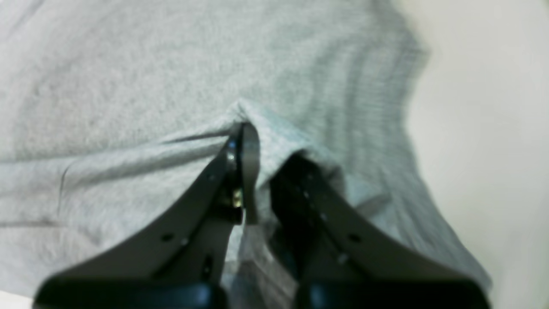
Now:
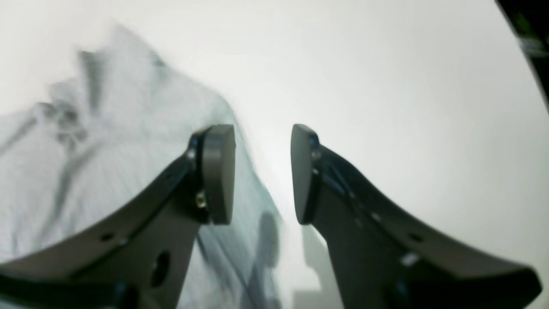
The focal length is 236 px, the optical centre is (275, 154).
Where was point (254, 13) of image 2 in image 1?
out of view
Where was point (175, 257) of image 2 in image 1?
on the gripper
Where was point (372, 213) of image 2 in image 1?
on the gripper
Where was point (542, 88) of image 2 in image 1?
out of view
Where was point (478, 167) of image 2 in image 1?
out of view
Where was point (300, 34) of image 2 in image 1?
out of view
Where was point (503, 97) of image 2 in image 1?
out of view
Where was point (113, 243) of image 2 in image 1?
on the gripper
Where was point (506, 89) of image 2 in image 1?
out of view
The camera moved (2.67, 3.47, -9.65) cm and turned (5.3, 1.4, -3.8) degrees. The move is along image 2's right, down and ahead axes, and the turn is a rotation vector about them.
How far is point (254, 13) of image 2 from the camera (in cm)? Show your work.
In image 1: out of view, so can't triangulate
Depth ≈ 32.9 cm
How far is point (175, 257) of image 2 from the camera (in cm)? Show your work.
In image 1: it moves with the camera, so can't triangulate
Depth ≈ 7.6 cm
